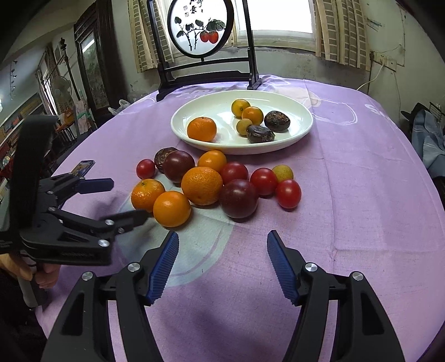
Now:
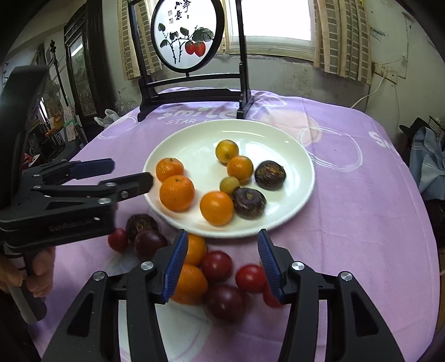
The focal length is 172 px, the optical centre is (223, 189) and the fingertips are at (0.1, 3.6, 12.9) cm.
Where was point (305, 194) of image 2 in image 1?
[306, 129]
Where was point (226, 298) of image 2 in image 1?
[242, 186]
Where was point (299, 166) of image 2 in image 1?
[300, 118]
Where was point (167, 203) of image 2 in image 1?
[193, 134]
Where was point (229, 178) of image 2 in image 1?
[243, 119]
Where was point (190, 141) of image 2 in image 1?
[209, 104]
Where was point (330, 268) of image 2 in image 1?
[335, 182]
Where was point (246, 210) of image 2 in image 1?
[259, 136]
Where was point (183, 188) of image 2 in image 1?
[207, 123]
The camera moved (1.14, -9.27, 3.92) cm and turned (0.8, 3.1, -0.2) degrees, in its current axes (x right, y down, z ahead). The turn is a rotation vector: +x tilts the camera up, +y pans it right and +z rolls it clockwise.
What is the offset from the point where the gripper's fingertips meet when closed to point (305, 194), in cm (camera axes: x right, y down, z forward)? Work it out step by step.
In image 1: (306, 129)
Lens distortion: too large to triangulate
Estimated depth ≈ 19.1 cm
Right of the camera ≈ 10.0 cm
Down from the camera ≈ 0.5 cm
Offset = (right, down, depth) - fingertips = (10.0, 0.5, 19.1) - (0.1, 3.6, 12.9) = (9.9, -3.1, 6.2) cm
Would closing now pinch that exact spot? no
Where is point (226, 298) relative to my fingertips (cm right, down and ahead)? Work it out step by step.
In image 1: (242, 186)
Lens distortion: too large to triangulate
Estimated depth ≈ 12.2 cm
Right of the camera ≈ 0.3 cm
Down from the camera ≈ 9.0 cm
Offset = (right, down, depth) - fingertips = (0.3, 9.0, 12.2) - (0.1, 3.6, 12.9) = (0.2, 5.4, -0.7) cm
Would closing now pinch that exact spot? no
